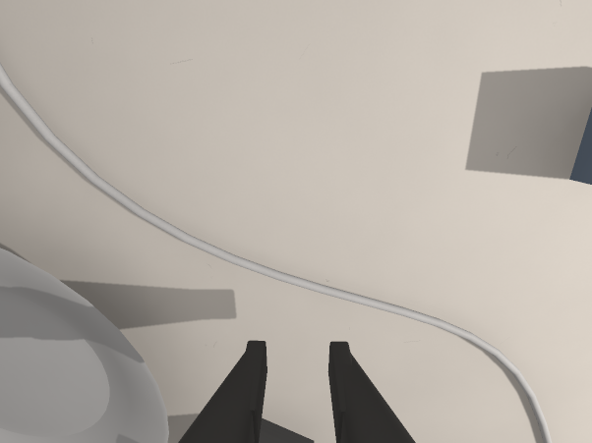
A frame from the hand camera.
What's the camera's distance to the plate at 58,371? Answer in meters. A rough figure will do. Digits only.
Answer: 0.18
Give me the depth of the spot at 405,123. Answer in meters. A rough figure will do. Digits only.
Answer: 0.12
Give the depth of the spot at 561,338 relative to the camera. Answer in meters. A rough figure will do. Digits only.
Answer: 0.15
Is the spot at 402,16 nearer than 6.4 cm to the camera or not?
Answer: Nope
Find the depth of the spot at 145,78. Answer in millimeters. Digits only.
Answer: 116
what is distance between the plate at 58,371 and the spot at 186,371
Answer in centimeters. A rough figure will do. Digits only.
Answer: 8
